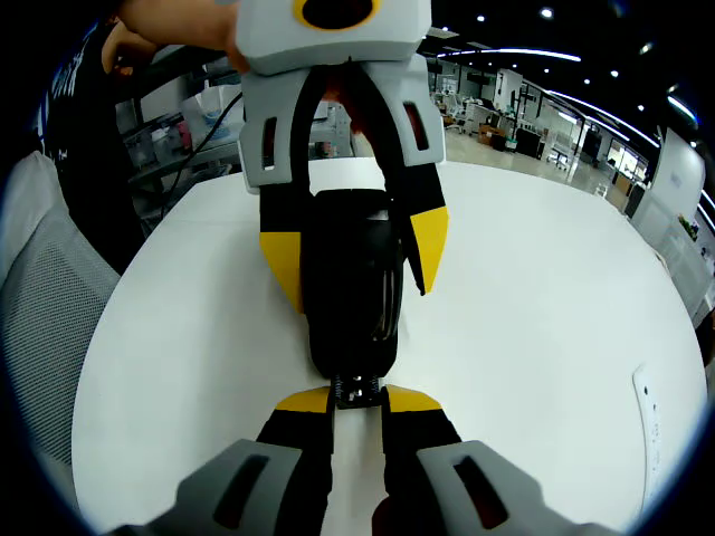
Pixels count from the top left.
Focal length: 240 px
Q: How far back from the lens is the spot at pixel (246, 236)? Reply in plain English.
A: From where the picture was taken, the spot at pixel (246, 236) is about 0.228 m away.
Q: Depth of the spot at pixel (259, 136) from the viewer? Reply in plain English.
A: The depth of the spot at pixel (259, 136) is 0.092 m.
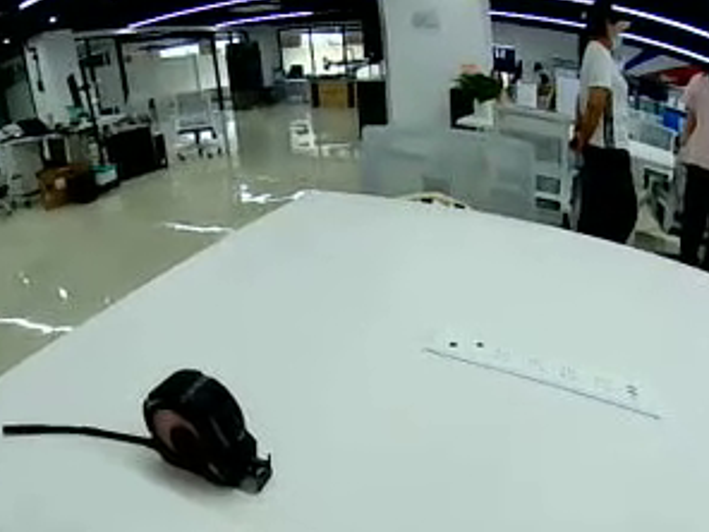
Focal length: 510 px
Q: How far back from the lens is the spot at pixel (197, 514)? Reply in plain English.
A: From where the picture was taken, the spot at pixel (197, 514) is about 0.344 m away.
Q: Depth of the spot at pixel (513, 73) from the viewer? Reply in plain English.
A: The depth of the spot at pixel (513, 73) is 6.007 m.
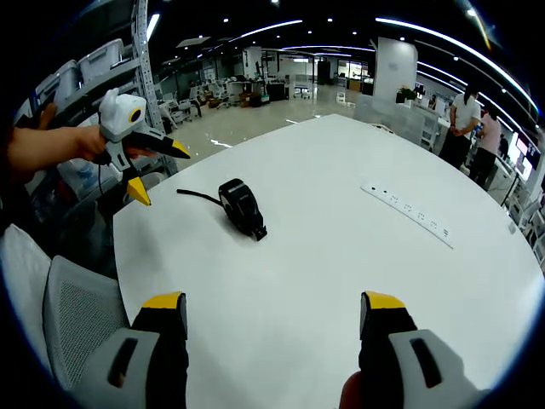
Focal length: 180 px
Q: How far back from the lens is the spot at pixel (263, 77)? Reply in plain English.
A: From where the picture was taken, the spot at pixel (263, 77) is about 4.102 m away.
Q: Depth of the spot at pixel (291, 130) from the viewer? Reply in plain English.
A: The depth of the spot at pixel (291, 130) is 0.695 m.
